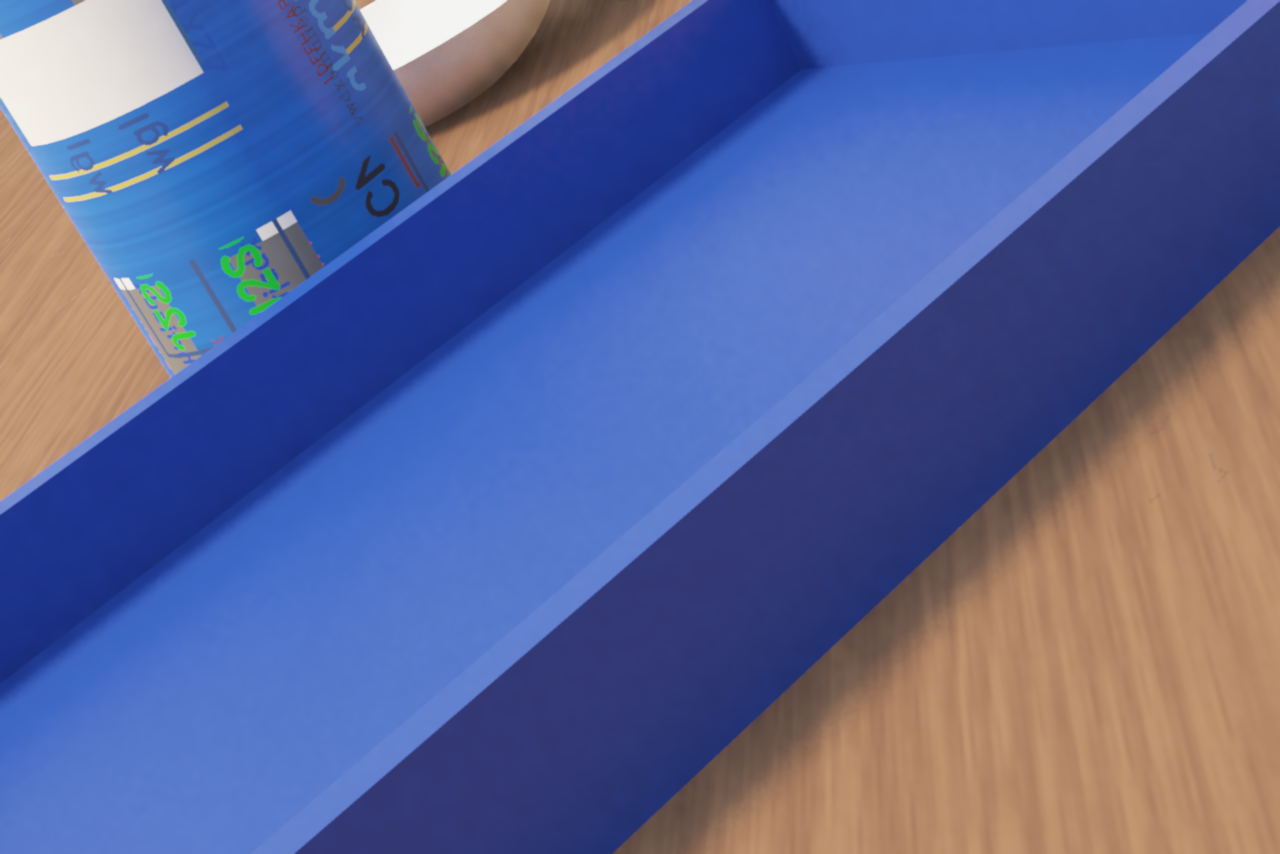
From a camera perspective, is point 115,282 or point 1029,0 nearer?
point 1029,0

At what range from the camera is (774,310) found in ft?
1.30

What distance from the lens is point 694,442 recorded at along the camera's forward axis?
365 millimetres

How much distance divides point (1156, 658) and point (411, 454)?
18.8cm

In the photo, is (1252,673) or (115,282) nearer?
(1252,673)

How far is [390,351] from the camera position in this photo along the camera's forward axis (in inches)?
17.99

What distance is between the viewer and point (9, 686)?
0.41 metres

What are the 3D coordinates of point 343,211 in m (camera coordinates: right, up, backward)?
(-0.063, 0.046, -0.486)

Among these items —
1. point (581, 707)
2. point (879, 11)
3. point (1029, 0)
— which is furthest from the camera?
point (879, 11)

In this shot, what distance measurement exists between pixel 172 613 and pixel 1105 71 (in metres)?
0.20

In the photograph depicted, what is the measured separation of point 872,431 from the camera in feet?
0.98

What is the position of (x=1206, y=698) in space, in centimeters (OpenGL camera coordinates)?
(6.3, -3.0, -25.1)

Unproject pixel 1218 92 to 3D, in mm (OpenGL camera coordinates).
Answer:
(84, 49, -331)

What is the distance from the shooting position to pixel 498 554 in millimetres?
363

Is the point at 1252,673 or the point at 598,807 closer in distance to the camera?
the point at 1252,673

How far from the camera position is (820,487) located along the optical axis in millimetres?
294

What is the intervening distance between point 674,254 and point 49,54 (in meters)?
0.14

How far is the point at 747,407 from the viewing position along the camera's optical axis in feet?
1.20

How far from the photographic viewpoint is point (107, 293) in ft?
2.13

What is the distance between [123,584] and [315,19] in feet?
0.43

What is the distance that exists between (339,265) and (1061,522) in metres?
0.20

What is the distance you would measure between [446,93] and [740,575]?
0.36 m

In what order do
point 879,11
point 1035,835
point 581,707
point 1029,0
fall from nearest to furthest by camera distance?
1. point 1035,835
2. point 581,707
3. point 1029,0
4. point 879,11
